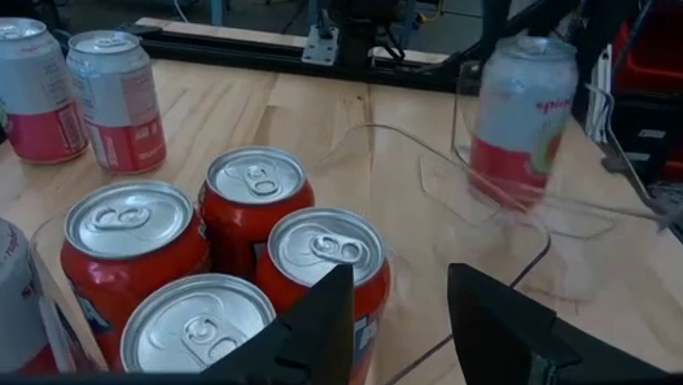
Query: How much larger is the depth of the spot at pixel (669, 272) than that of the spot at pixel (574, 68)?
Result: ~0.098 m
Query: What depth would a depth sensor at the camera report for the spot at pixel (670, 296)?
Result: ~0.365 m
Query: Check which of the spot at pixel (218, 3) and the spot at pixel (55, 350) is farther from the camera.
Result: the spot at pixel (218, 3)
